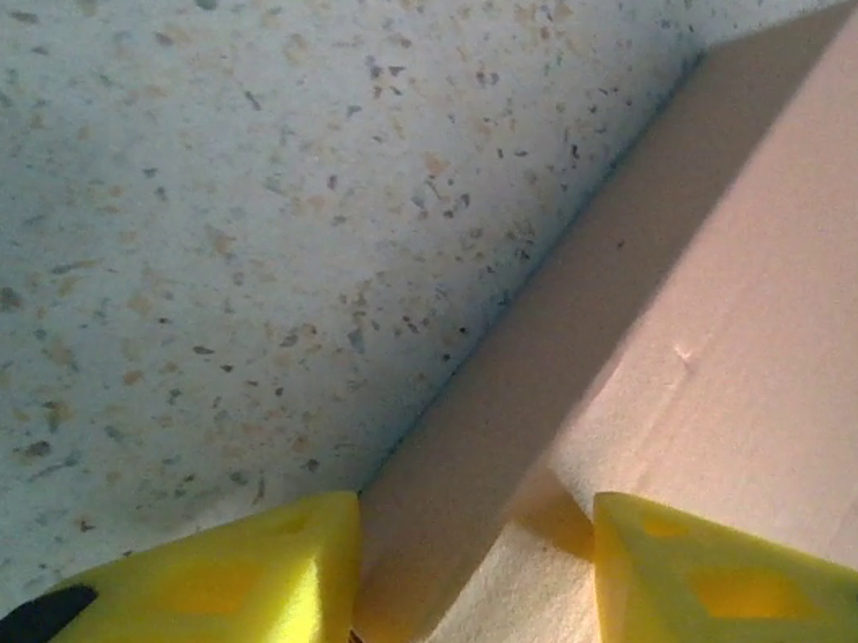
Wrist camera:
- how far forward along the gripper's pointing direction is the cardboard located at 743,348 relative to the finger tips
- Still 1.2 in.
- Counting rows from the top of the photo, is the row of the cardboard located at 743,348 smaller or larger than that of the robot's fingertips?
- The row number is smaller for the cardboard located at 743,348.
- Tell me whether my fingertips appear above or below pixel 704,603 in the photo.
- In the photo, the fingertips are above pixel 704,603.
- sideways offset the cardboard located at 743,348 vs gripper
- Estimate: 1.9 in to the right.
